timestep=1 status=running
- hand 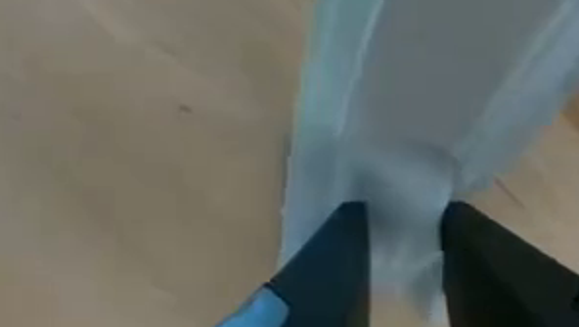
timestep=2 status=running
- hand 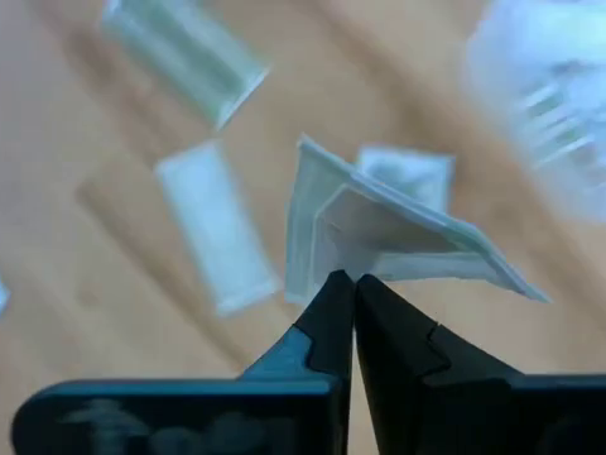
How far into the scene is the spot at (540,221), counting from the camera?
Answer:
The depth is 225 millimetres.
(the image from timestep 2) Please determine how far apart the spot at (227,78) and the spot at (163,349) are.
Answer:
My estimate is 153 millimetres.
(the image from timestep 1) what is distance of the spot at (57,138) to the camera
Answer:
It's roughly 81 millimetres from the lens.
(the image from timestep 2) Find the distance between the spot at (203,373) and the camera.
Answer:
I'd estimate 231 millimetres.
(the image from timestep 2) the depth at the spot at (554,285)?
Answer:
Roughly 225 millimetres from the viewpoint.
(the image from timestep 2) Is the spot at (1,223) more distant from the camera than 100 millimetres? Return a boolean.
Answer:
true
